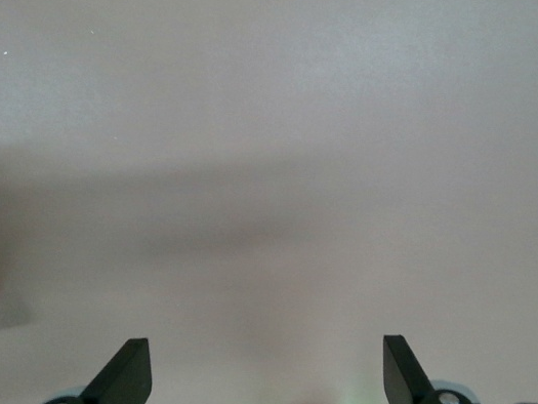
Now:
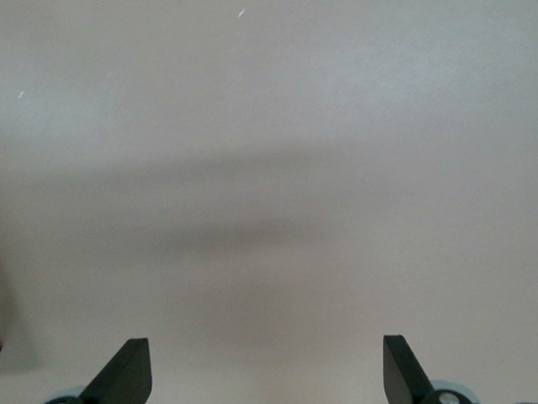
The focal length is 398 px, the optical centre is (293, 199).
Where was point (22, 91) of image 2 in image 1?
[6, 51]
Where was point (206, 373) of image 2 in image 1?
[191, 320]
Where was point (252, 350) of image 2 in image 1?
[234, 296]
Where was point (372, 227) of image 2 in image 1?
[342, 175]
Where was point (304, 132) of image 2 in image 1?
[277, 87]
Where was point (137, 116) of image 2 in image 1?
[120, 73]
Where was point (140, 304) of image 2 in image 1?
[127, 255]
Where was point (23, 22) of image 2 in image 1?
out of view
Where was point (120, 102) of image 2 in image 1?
[103, 60]
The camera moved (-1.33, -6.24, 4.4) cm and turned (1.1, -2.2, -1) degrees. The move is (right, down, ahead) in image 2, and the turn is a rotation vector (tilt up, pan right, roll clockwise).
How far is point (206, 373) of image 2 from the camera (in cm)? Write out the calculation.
Match in image 1: (191, 320)
Lens distortion: small
With the camera's turn undone = (191, 320) rotated by (-1.1, 2.2, 1) degrees = (204, 326)
Disparity in y = 326 - 373 = -47 px
Pixels from centre = 326 - 199 = 127 px
Depth = (focal length × move down - pixels from centre × move ahead) / disparity = (398 × (-6.24) - 127 × 4.4) / (-47) = (-2483.52 - 558.8) / (-47) = -3042.32 / (-47) = 64.7 cm
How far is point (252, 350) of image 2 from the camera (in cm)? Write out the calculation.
Match in image 1: (234, 296)
Lens distortion: small
With the camera's turn undone = (234, 296) rotated by (-1.1, 2.2, 1) degrees = (248, 303)
Disparity in y = 303 - 350 = -47 px
Pixels from centre = 303 - 199 = 104 px
Depth = (focal length × move down - pixels from centre × move ahead) / disparity = (398 × (-6.24) - 104 × 4.4) / (-47) = (-2483.52 - 457.6) / (-47) = -2941.12 / (-47) = 62.6 cm
